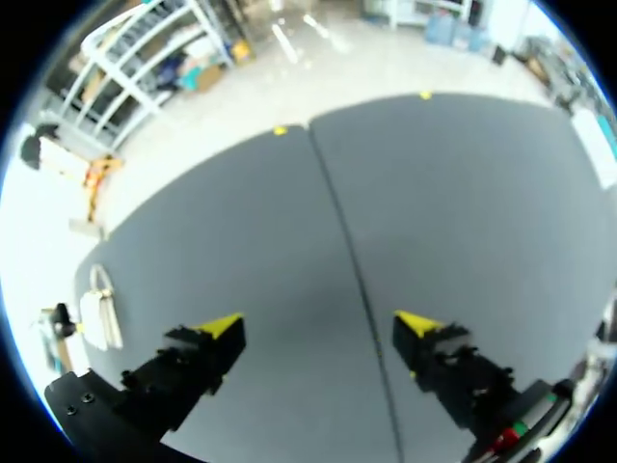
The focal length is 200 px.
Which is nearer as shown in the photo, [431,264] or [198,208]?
[431,264]

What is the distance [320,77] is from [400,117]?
5.398ft

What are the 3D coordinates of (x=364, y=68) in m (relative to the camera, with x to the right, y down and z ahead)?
(0.424, -1.540, 1.341)

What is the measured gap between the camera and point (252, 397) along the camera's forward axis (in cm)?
21.7

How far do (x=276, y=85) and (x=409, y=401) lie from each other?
204.8cm

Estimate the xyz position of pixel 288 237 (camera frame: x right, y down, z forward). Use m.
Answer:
(-0.036, -0.003, 0.254)

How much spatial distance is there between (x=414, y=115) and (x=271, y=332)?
38.2 cm

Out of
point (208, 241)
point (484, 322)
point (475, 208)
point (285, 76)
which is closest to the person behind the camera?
point (484, 322)

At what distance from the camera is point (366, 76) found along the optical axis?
4.313 feet

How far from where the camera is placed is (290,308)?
236mm

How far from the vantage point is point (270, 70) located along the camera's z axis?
148.5cm

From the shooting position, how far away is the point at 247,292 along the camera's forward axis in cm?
24.9

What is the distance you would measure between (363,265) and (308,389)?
0.568ft

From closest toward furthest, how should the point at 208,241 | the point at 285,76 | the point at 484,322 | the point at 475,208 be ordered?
the point at 484,322 → the point at 475,208 → the point at 208,241 → the point at 285,76

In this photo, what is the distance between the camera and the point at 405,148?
0.826 feet

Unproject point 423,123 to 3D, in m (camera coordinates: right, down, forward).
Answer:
(0.167, -0.183, 0.255)

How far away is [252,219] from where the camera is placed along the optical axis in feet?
0.879

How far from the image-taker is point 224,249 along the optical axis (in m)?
0.267

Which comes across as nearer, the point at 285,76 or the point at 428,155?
the point at 428,155

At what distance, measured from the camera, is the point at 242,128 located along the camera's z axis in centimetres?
131.2

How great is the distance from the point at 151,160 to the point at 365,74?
220.8 cm

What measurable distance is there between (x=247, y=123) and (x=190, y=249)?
1417mm
